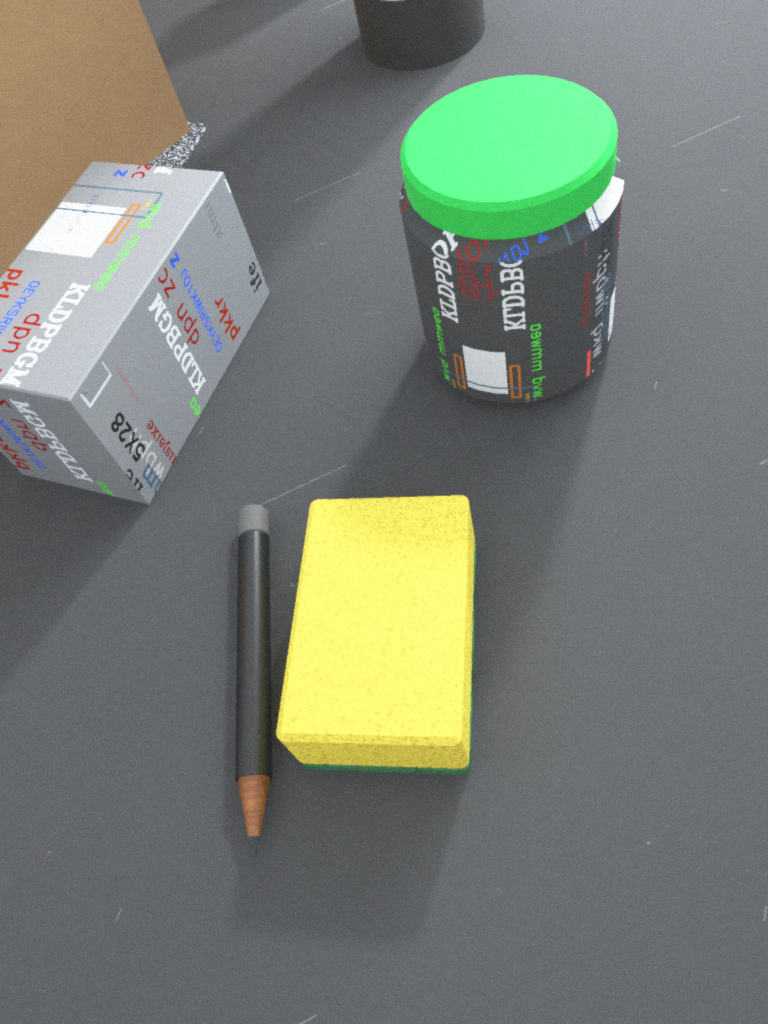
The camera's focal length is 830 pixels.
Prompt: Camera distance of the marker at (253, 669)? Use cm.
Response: 28.7

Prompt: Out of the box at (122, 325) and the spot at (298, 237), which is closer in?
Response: box at (122, 325)

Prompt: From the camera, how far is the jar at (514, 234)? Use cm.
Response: 27.0

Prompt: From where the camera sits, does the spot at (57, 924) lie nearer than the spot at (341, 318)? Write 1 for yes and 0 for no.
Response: 1

